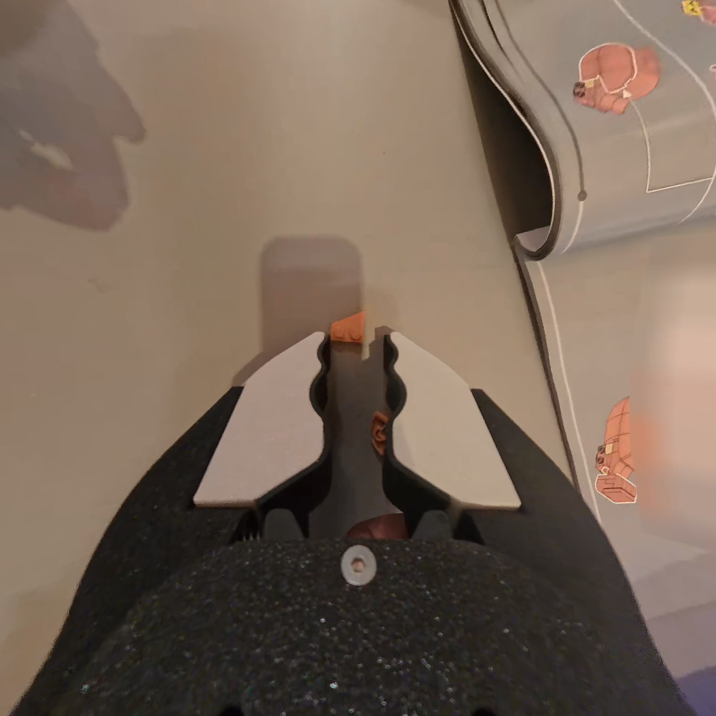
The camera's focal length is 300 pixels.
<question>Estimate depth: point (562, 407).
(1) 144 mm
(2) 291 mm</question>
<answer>(1)</answer>
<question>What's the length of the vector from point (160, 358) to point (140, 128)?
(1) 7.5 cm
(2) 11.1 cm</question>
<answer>(2)</answer>
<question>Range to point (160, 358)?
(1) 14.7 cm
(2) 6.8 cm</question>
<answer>(1)</answer>
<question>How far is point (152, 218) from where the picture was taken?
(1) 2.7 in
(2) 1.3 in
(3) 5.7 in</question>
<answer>(3)</answer>
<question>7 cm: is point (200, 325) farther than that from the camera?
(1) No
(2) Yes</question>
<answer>(2)</answer>
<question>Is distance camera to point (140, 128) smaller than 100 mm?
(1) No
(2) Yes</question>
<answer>(1)</answer>
